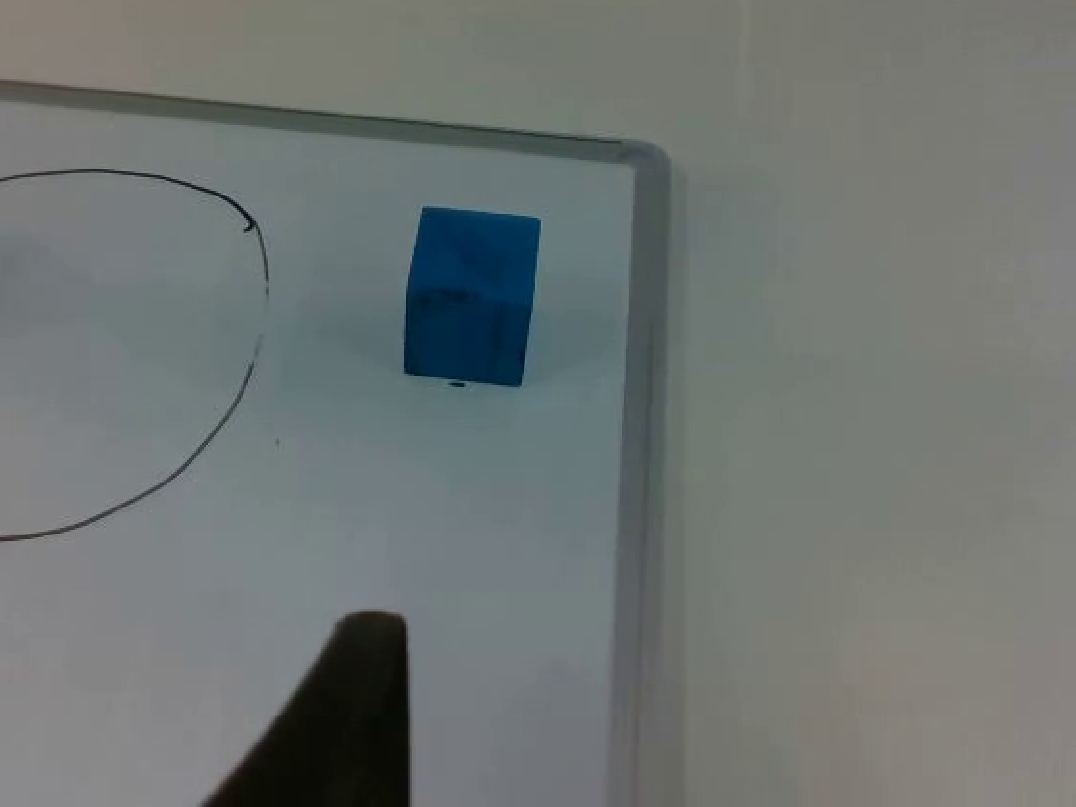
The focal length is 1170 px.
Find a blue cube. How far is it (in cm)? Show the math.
Position in the image: (470, 295)
Endpoints: (459, 382), (480, 212)
Apparent size = √((480 - 459)² + (382 - 212)²) = 171 px
Physical size ≈ 7.0 cm
Depth = focal length × physical size / apparent size = 1170 × 7.0 / 171 = 47.9 cm
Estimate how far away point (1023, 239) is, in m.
0.547
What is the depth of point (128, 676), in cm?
39.5
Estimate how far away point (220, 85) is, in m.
0.613
